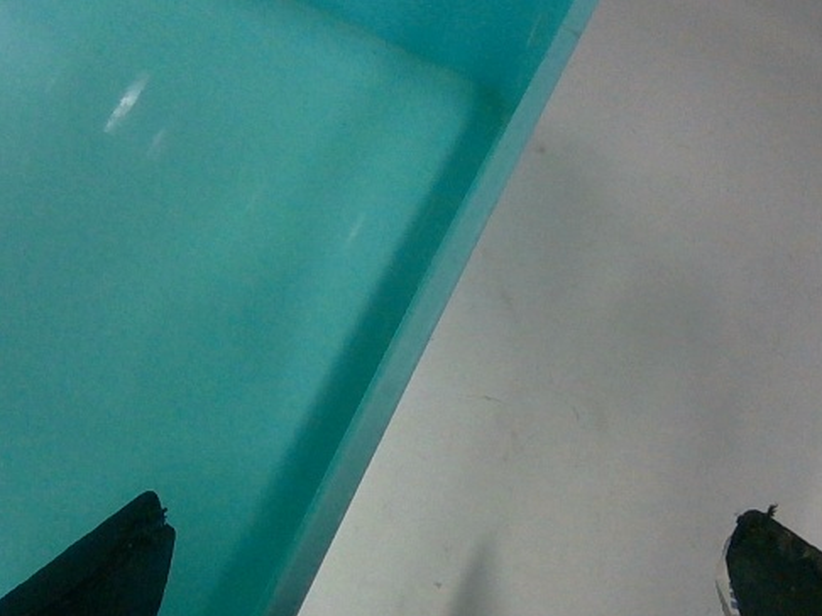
**Question:** What three-part shift, in the hand's frame, reaches the turquoise bin near (x=168, y=193) in meters? Positive means right and down and forward.
**Answer:** (-0.079, -0.011, +0.130)

